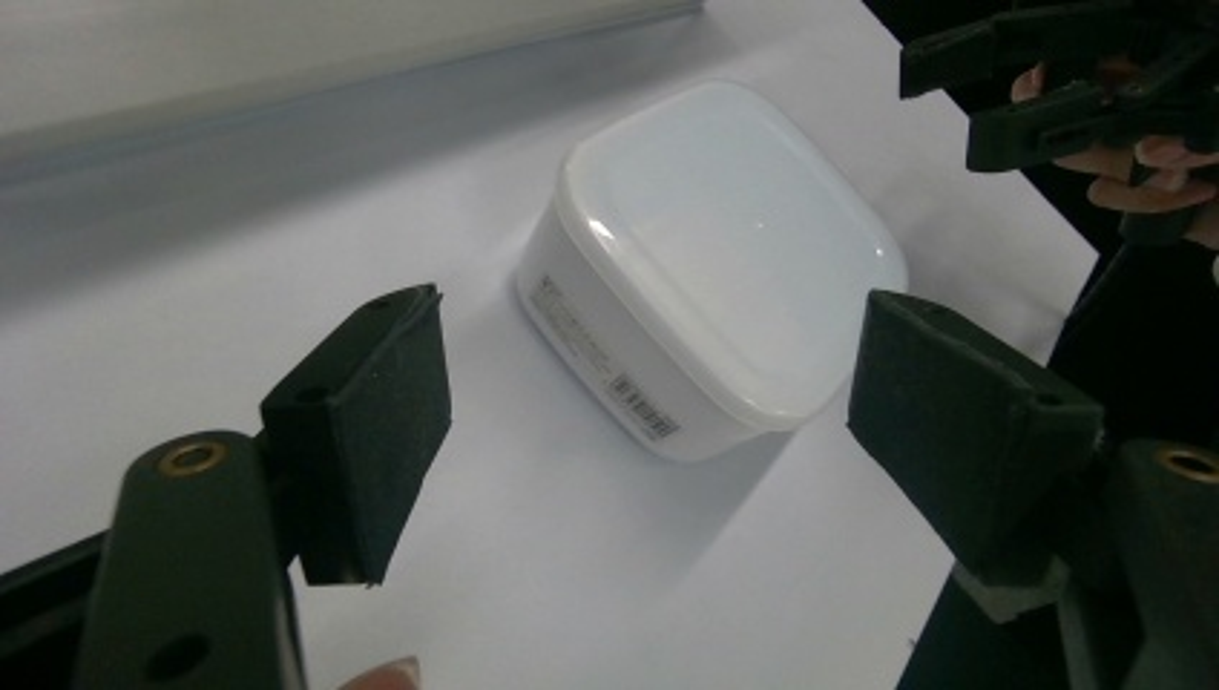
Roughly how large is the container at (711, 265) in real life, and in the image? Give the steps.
Physical size ≈ 10.8 cm
Edge pixels: (586, 142), (824, 403)
Size in the image = sqrt((824 - 586)^2 + (403 - 142)^2) = 353 px
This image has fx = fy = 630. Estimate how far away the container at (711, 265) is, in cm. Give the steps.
Depth = focal length * physical size / size in the image = 630 * 10.8 / 353 = 19.3 cm
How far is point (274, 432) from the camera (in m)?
0.073
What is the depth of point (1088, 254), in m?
0.474
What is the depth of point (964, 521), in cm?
8.2
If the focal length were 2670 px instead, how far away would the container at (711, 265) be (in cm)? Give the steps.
Depth = focal length * physical size / size in the image = 2670 * 10.8 / 353 = 81.7 cm
